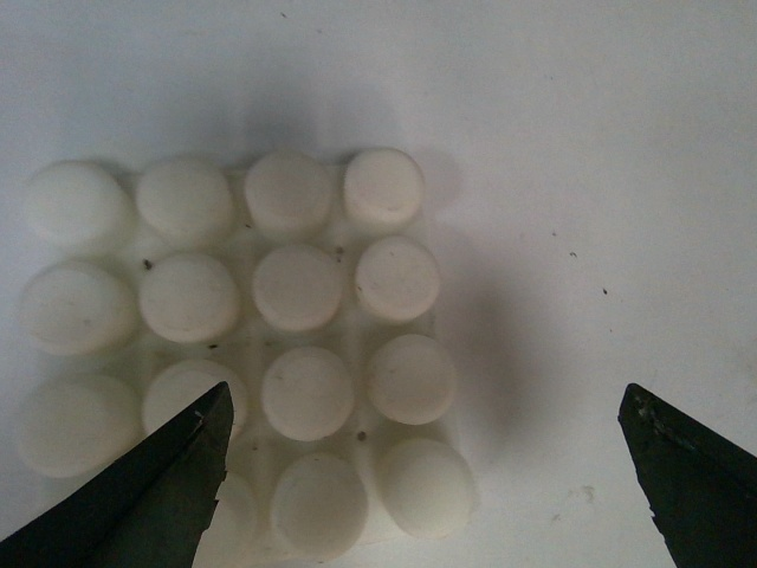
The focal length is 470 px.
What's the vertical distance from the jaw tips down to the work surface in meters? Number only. 0.064
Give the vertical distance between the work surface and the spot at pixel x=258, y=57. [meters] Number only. 0.000
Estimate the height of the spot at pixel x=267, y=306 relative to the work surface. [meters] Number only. 0.029
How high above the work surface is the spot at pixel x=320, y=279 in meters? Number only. 0.029
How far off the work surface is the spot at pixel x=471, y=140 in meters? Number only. 0.000
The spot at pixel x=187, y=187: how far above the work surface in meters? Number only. 0.029
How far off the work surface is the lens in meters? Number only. 0.165
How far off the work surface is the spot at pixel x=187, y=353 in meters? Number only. 0.017
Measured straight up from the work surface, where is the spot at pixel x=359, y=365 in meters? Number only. 0.019
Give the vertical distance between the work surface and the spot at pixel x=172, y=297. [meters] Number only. 0.027
